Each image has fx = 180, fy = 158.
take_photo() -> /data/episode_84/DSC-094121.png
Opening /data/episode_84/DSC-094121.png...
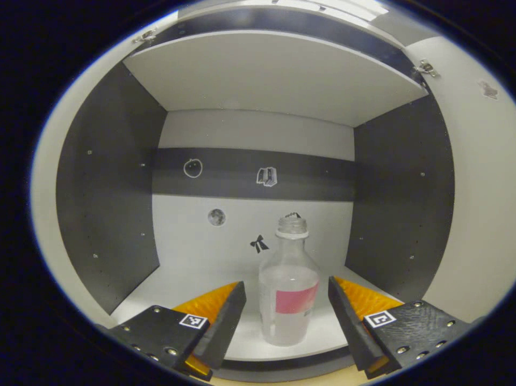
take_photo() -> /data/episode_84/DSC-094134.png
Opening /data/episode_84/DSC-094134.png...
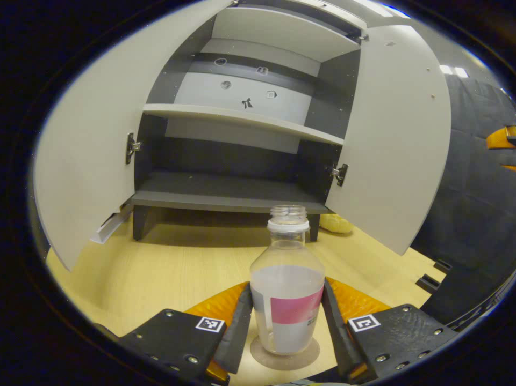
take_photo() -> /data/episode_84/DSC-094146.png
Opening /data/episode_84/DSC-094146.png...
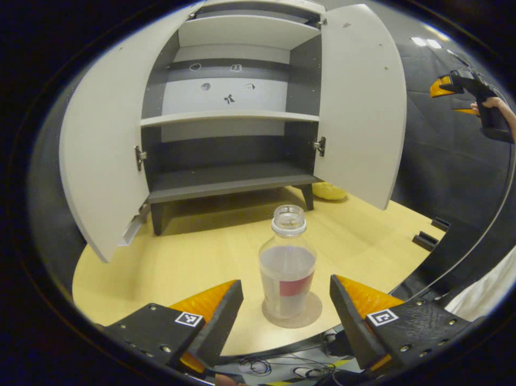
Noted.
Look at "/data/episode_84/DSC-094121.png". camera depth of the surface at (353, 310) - 0.08 m
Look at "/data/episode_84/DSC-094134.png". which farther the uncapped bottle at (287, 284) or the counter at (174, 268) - the counter
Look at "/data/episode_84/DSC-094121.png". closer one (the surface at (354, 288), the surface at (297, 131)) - the surface at (354, 288)
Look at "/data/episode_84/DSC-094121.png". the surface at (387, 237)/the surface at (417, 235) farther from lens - the surface at (387, 237)
